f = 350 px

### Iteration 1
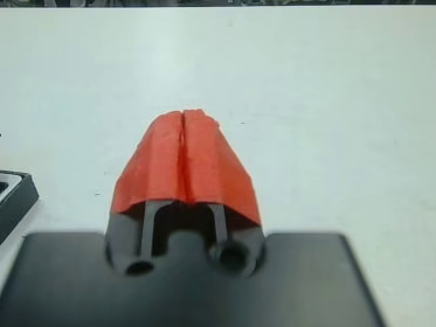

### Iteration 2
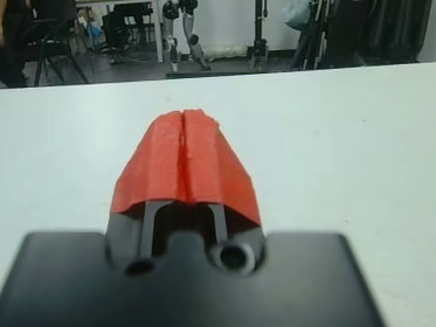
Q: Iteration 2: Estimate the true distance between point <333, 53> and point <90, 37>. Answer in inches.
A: 105 inches.
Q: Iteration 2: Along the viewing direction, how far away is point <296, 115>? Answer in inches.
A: 19 inches.
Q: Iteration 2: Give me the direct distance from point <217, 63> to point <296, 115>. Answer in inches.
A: 109 inches.
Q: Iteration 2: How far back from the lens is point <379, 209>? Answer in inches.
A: 12 inches.
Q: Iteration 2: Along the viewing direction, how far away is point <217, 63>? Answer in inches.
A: 123 inches.
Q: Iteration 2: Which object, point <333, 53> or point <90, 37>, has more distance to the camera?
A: Point <90, 37>.
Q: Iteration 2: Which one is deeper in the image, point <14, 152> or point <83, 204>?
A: Point <14, 152>.
